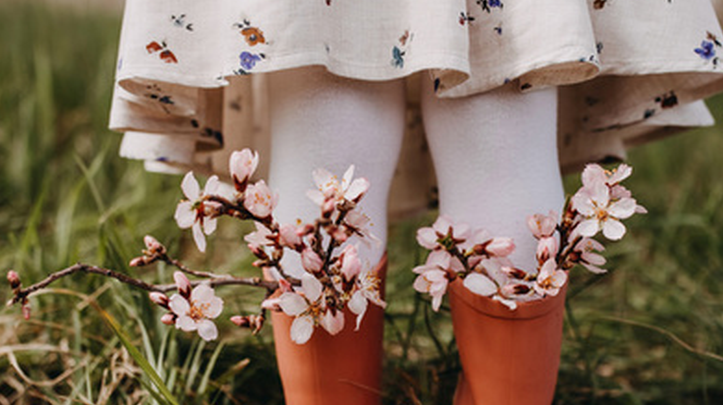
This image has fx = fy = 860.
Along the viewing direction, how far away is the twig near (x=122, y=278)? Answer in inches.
20.4 inches
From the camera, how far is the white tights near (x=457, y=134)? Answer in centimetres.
58.7 centimetres
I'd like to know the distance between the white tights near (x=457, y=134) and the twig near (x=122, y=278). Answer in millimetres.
241 millimetres
